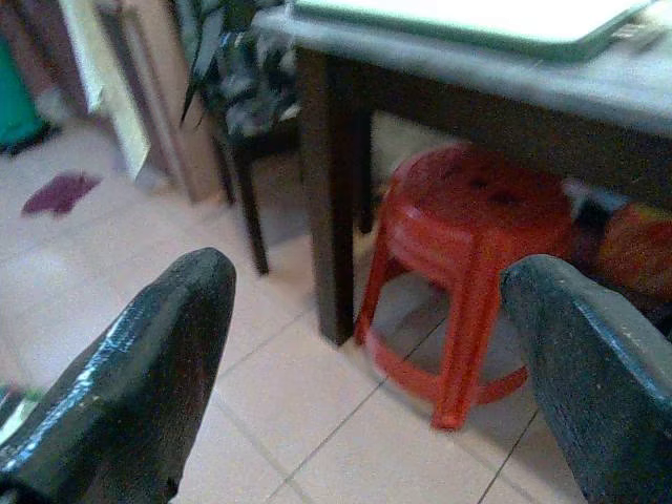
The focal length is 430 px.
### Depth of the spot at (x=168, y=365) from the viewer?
6.6 centimetres

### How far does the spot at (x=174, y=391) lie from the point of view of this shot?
6.9 centimetres

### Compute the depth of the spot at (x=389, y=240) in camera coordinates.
66.5 centimetres

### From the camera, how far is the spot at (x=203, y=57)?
99.7 centimetres

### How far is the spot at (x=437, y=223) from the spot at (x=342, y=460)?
48.9 centimetres

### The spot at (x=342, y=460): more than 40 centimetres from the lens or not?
Yes

